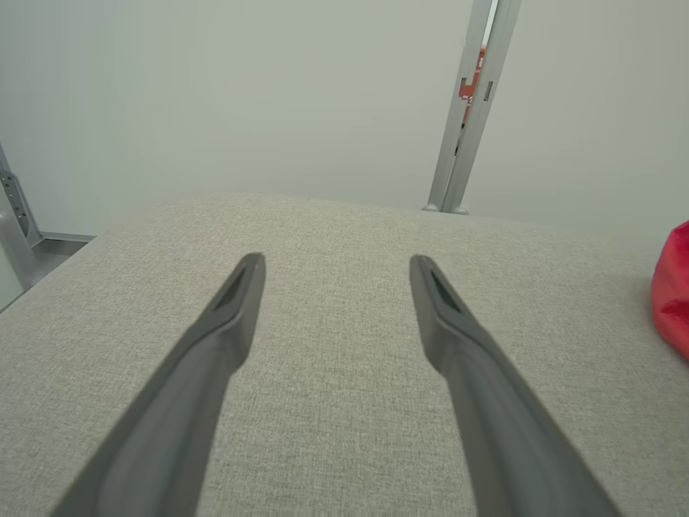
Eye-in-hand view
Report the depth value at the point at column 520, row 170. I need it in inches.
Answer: about 29.1 in
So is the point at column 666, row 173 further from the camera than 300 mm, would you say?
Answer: yes
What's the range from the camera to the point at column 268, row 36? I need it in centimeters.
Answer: about 61.2 cm
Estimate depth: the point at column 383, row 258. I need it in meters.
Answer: about 0.343 m
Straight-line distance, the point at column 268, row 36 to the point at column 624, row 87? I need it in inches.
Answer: about 26.2 in
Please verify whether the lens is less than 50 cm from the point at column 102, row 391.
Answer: yes
